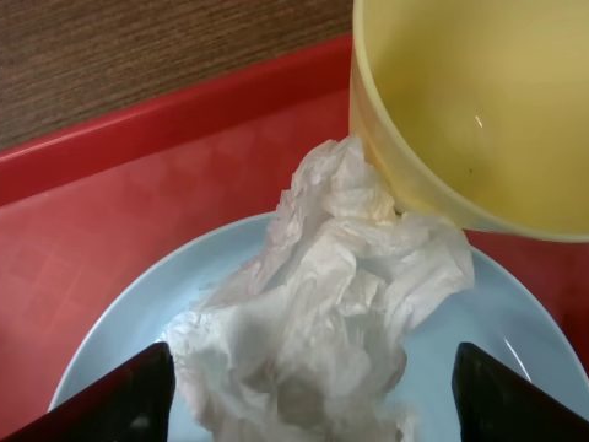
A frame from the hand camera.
Behind the spot at pixel column 555, row 227, at a greater camera distance, sits the spot at pixel column 160, row 237, by 8 centimetres.
Behind the spot at pixel column 567, row 226, at a greater camera distance, sits the spot at pixel column 113, row 151, by 7 centimetres.
Behind the spot at pixel column 371, row 173, at a greater camera distance, sits the spot at pixel column 123, row 301, by 4 centimetres.
The distance from the camera to the spot at pixel column 155, row 62 is 16 centimetres.
